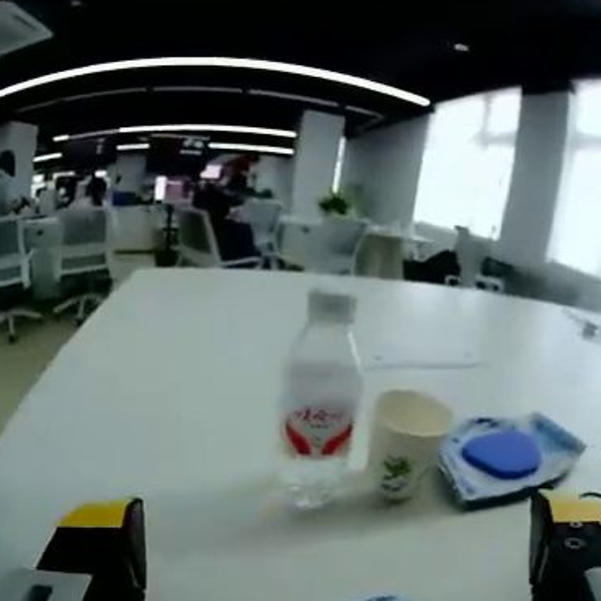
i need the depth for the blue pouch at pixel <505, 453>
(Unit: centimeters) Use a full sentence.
The blue pouch at pixel <505, 453> appears at a camera distance of 34.4 cm.
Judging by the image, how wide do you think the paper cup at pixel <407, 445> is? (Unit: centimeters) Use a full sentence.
The real-world width of the paper cup at pixel <407, 445> is close to 5.2 cm.
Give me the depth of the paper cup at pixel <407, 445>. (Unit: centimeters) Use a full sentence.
Measured from the camera, the paper cup at pixel <407, 445> is 25.3 cm away.
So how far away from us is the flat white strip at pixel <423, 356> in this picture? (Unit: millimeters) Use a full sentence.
From the lens, the flat white strip at pixel <423, 356> is about 587 mm away.
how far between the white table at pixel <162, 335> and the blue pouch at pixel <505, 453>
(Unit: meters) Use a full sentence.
distance from the white table at pixel <162, 335> to the blue pouch at pixel <505, 453> is roughly 0.524 m
